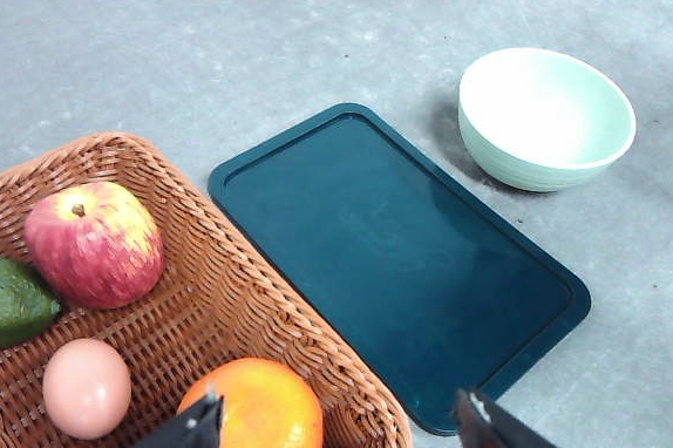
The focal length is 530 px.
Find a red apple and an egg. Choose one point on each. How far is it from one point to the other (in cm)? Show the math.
Red apple: pixel (93, 238), depth: about 29.8 cm
Egg: pixel (86, 379), depth: about 28.4 cm
Difference across the image: about 7.6 cm
Depth difference = 29.8 - 28.4 = 1.4 cm
Straight-line distance = sqrt(difference across the image^2 + depth difference^2) = sqrt(7.6^2 + 1.4^2) = 7.7 cm
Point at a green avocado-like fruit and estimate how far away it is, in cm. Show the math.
Position in the image: (7, 305)
Edges: (8, 259), (8, 346)
Size in the image = 346 - 259 = 87 px
Physical size: about 5.1 cm
Depth = focal length * physical size / size in the image = 530 * 5.1 / 87 = 31.1 cm
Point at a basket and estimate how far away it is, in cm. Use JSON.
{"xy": [221, 307], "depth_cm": 34.2}
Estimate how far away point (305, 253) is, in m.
0.392
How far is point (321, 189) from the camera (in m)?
0.427
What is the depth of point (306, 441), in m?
0.260
